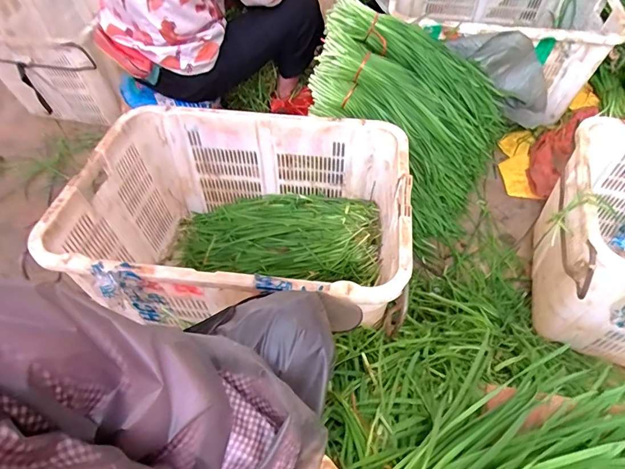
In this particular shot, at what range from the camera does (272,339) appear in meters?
0.444

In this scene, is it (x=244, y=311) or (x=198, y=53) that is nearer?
(x=244, y=311)

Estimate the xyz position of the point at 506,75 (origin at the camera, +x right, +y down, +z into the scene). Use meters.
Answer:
(0.582, -0.477, 1.188)

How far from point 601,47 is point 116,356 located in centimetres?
142.1

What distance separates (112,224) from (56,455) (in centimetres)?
75.1

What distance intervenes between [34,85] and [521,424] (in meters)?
1.535

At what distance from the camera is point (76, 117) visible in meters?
1.331

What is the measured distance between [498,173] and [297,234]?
72.7cm

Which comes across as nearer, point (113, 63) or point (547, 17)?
point (113, 63)

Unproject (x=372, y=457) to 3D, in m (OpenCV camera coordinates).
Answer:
(0.074, 0.276, 0.490)

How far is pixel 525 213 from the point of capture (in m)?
1.200

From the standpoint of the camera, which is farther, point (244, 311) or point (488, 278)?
point (488, 278)

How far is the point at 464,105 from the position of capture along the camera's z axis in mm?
1004

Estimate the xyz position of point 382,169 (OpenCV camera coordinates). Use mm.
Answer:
(172, -160, 970)

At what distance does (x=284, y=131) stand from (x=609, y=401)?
764 millimetres

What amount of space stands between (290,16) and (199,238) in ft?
2.132

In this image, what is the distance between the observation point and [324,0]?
1.346m

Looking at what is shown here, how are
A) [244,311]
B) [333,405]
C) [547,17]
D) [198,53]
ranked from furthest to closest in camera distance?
[547,17] → [198,53] → [333,405] → [244,311]

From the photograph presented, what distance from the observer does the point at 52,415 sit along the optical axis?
0.804 ft

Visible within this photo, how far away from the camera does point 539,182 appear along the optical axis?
1.246 meters

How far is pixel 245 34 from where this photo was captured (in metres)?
1.046

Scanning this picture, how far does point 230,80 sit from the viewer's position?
1.118m

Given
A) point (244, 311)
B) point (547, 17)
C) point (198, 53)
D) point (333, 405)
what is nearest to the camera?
point (244, 311)
